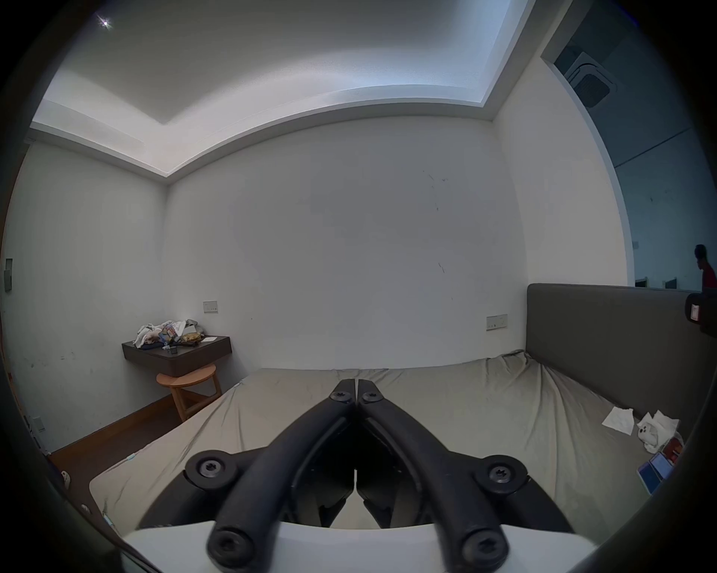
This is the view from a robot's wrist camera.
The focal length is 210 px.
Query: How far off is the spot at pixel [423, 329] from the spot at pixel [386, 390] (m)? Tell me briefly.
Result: 0.46 metres or so.
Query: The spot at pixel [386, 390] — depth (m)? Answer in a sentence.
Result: That's 1.07 metres.
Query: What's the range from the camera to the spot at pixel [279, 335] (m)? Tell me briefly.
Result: Estimated at 1.42 metres.
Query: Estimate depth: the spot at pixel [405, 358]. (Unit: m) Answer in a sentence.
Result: The spot at pixel [405, 358] sits about 1.33 metres away.
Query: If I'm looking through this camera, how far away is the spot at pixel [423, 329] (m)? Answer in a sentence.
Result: That's 1.31 metres.
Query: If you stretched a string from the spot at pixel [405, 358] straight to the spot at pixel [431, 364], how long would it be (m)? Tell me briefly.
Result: About 0.18 metres, straight-line.
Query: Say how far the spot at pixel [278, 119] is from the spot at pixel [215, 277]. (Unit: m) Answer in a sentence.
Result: That's roughly 1.36 metres.
